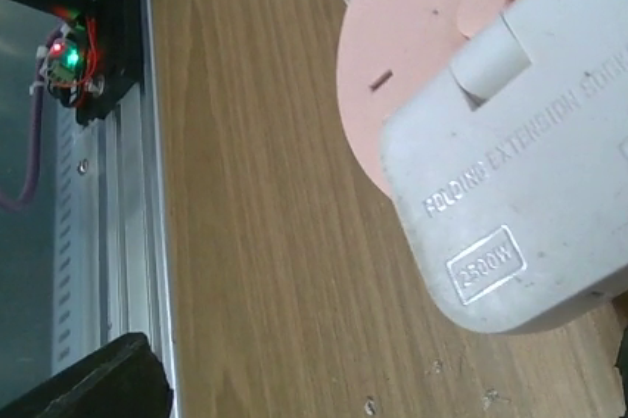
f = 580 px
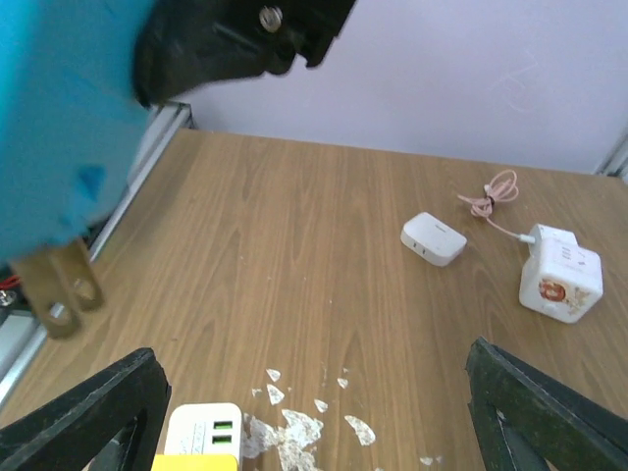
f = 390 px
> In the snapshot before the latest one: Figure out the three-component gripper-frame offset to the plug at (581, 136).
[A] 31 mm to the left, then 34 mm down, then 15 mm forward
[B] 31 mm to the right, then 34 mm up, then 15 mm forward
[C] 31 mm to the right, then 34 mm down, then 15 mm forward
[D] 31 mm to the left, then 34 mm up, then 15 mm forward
[B] 31 mm to the right, then 34 mm up, then 15 mm forward
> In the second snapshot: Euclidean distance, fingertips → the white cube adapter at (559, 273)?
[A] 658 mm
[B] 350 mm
[B] 350 mm
